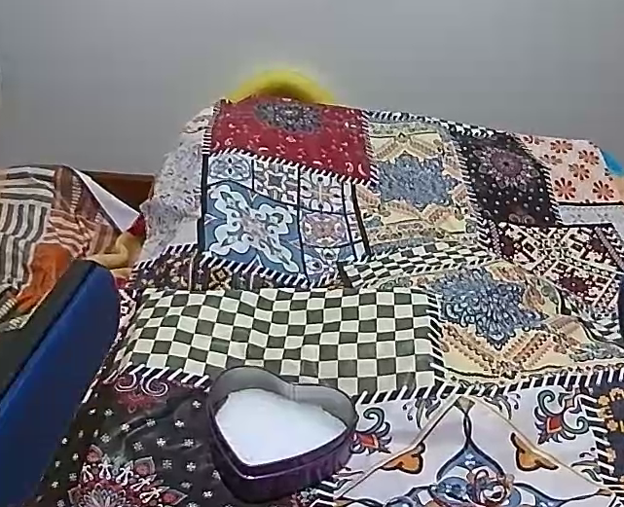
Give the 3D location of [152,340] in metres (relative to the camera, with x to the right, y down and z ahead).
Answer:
(-0.127, 0.073, 0.467)

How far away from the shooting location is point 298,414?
1.343 feet

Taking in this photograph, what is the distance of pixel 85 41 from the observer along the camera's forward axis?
1508 mm

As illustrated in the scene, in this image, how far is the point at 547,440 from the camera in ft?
1.319

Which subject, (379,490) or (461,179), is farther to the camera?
(461,179)

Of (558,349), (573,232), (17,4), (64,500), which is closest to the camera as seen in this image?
(64,500)

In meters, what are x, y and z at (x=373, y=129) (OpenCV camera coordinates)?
(0.098, -0.196, 0.935)

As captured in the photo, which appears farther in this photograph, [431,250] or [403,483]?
[431,250]

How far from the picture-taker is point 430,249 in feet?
2.356

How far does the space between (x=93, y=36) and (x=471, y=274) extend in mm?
1342

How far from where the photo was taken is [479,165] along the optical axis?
0.884 meters

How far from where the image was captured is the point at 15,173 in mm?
1050

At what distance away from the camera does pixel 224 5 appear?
1471mm

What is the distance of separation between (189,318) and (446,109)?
132.2 cm

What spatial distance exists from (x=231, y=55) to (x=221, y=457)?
53.41 inches

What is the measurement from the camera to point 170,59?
1.542m

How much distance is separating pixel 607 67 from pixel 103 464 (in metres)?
1.706

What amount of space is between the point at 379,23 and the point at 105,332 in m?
1.536

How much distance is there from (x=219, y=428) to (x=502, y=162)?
673mm

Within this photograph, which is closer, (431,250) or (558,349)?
(558,349)

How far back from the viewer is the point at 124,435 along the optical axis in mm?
392

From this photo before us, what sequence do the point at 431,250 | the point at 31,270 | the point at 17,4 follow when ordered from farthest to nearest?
1. the point at 17,4
2. the point at 31,270
3. the point at 431,250

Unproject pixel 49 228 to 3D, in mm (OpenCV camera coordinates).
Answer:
(-466, -23, 997)
